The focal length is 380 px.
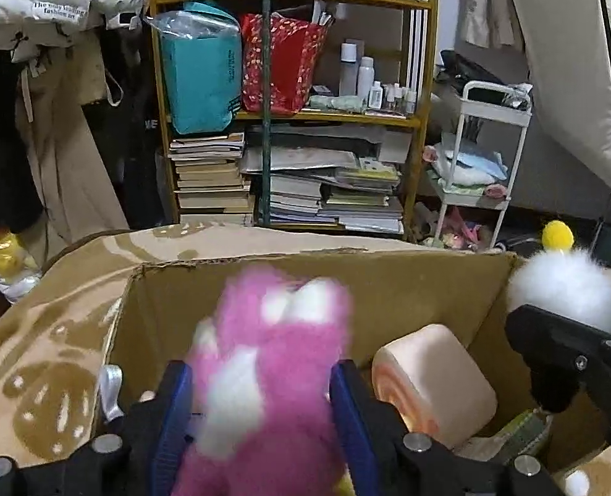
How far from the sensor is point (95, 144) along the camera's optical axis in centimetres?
82.9

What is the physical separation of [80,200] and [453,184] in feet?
3.16

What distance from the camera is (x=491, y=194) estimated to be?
86.7 centimetres

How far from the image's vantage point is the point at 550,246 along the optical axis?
146 mm

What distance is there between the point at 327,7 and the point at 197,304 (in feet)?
2.93

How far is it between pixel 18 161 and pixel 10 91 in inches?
6.92

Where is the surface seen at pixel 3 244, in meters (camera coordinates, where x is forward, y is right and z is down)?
(0.755, -0.770, -0.023)

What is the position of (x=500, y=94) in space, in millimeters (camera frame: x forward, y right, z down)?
(766, 469, -364)

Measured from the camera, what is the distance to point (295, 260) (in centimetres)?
20.9

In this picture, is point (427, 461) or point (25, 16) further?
point (25, 16)

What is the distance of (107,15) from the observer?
65.3 cm

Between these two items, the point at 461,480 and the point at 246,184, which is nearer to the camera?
the point at 461,480

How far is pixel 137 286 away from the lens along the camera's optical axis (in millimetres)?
188

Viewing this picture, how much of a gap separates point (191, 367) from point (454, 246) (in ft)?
3.48

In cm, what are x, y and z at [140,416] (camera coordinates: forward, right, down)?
(8.3, -4.1, 4.2)

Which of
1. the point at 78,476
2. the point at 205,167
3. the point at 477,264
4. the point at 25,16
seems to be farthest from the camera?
the point at 205,167

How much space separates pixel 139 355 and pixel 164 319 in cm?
3.3

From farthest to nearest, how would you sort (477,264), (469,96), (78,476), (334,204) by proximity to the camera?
(334,204)
(469,96)
(477,264)
(78,476)

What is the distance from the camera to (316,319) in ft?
0.39

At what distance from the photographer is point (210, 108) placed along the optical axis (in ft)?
2.85

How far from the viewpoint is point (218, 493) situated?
9.7cm

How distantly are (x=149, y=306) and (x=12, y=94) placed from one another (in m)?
0.80

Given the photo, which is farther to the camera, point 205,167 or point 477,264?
point 205,167
